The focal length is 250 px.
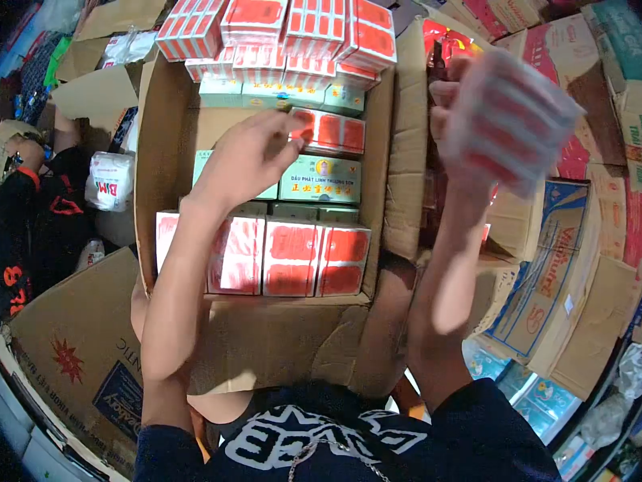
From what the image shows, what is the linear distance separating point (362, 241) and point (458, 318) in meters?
0.185

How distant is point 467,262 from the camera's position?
257mm

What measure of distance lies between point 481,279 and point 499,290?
0.090 meters

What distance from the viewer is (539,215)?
377 mm

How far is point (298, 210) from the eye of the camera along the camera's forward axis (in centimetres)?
38.9

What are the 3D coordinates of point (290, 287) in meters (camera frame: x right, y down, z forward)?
(-0.045, 0.069, 0.362)

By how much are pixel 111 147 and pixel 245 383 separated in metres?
0.951

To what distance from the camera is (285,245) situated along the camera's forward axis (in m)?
0.344

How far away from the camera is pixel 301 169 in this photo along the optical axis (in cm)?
38.2

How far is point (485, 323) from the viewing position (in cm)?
39.6

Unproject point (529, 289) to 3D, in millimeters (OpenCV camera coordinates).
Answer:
(513, 120, 440)

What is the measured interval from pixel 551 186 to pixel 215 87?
2.824 ft

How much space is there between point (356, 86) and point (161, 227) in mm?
387

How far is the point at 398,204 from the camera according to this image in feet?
1.068

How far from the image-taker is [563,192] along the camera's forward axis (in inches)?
17.15

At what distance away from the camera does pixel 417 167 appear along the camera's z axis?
29.3 centimetres

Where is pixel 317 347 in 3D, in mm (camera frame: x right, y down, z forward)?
(-7, 173, 377)

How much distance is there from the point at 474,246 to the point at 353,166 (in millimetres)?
240
